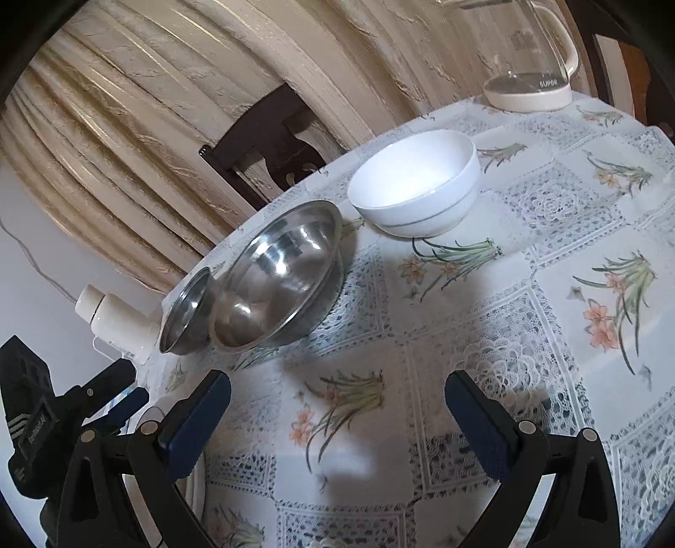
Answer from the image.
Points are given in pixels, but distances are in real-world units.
How far is the spot at (224, 462) to the spot at (492, 145)? No need to be exact. Tell me briefly.
Answer:
Best guess: 0.43 m.
please estimate depth for the spot at (492, 145)
No need to be exact. Answer in a sentence.
Answer:
Its depth is about 0.22 m.
Say the depth of the bench at (485, 321). No need to be exact. Tell me briefly.
Answer:
0.14 m, roughly.
What's the z-distance of the spot at (224, 462) from the camera? No need to be exact. Answer in a sentence.
Answer:
I'd say 0.19 m.
how about the spot at (457, 266), is it farther than 0.3 m from the camera
(yes/no)
Answer:
No
Could you work out the distance between the bench at (485, 321) and the spot at (274, 453)? No need to be exact. Answer in a sentence.
Answer:
My estimate is 0.18 m.
what's the real distance the spot at (411, 425) to the spot at (487, 325)
No need to be exact. Answer in a sentence.
Answer:
It's about 0.07 m.
